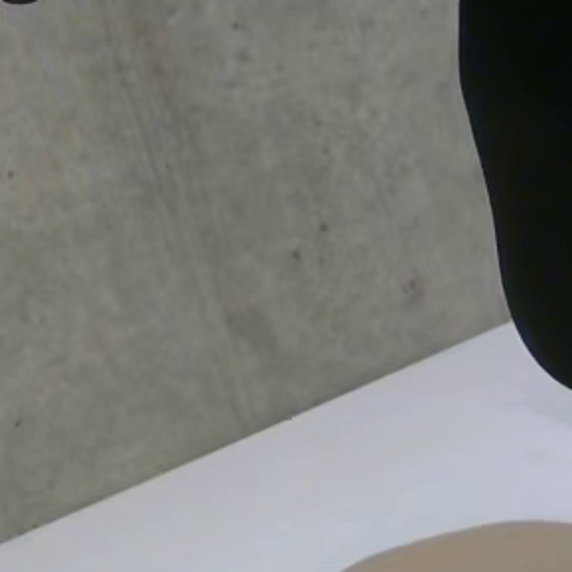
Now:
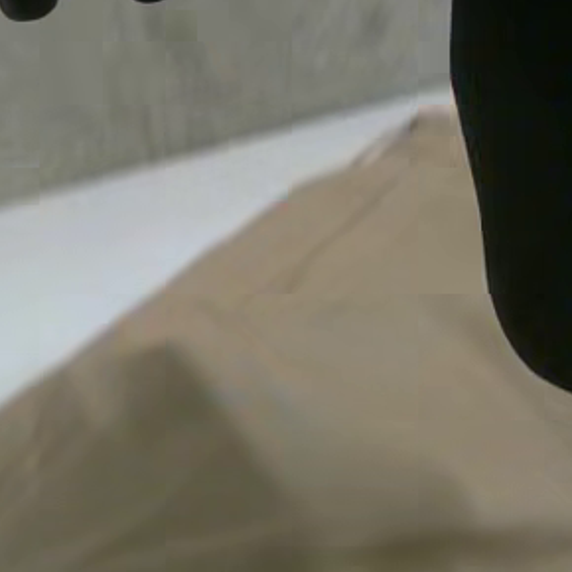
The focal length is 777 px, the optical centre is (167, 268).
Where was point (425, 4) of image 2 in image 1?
[454, 266]
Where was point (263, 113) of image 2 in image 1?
[333, 377]
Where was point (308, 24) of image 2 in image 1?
[359, 299]
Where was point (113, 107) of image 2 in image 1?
[205, 392]
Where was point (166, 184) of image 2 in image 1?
[262, 456]
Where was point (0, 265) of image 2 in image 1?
[135, 554]
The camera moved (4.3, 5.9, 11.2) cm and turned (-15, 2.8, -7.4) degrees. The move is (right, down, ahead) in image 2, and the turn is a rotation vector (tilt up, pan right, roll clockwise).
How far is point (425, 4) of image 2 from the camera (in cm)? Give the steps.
In image 1: (454, 266)
Lens distortion: small
Without the rotation = (454, 266) rotated by (15, -2.8, 7.4) degrees = (430, 96)
Parallax in y = 96 - 4 = 92 px
Pixels from centre = 96 - 268 = -172 px
Depth = (focal length × move down - pixels from centre × move ahead) / parallax = (777 × 5.9 - (-172) × 11.2) / 92 = (4584.3 - (-1926.4)) / 92 = 6510.7 / 92 = 70.8 cm
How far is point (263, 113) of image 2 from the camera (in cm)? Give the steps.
In image 1: (333, 377)
Lens distortion: small
Without the rotation = (333, 377) rotated by (15, -2.8, 7.4) degrees = (291, 191)
Parallax in y = 191 - 113 = 78 px
Pixels from centre = 191 - 268 = -77 px
Depth = (focal length × move down - pixels from centre × move ahead) / parallax = (777 × 5.9 - (-77) × 11.2) / 78 = (4584.3 - (-862.4)) / 78 = 5446.7 / 78 = 69.8 cm
